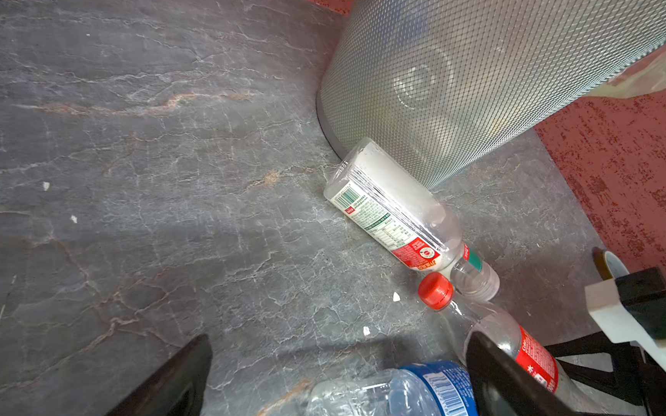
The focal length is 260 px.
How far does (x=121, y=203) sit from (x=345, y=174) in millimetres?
173

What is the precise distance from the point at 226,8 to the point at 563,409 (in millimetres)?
449

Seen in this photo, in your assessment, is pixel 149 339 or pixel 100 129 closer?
pixel 149 339

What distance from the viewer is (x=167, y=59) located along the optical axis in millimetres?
267

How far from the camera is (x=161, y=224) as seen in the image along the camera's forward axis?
20.1 cm

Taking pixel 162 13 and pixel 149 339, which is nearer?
pixel 149 339

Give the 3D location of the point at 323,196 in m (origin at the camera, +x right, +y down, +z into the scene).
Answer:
(-0.009, -0.012, 0.279)

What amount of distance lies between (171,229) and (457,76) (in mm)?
253

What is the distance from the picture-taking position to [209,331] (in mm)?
187

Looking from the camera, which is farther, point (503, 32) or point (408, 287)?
point (408, 287)

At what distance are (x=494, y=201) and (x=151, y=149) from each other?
47.1 cm

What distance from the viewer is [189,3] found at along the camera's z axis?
0.314 m

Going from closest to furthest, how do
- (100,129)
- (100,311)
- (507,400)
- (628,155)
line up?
(507,400), (100,311), (100,129), (628,155)

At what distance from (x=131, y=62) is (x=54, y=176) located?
0.414ft

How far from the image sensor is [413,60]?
8.43 inches

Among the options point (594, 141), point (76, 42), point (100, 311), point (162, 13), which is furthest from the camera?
point (594, 141)

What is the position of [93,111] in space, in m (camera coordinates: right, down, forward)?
(-0.195, -0.074, 0.214)

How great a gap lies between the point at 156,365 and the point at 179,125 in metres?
0.183

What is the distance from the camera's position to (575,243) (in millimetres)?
493

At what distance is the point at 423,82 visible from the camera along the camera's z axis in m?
0.220

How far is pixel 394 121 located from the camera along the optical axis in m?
0.254

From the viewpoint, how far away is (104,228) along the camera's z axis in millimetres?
185

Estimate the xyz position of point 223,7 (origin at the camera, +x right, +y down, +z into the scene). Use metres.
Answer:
(-0.144, -0.248, 0.338)
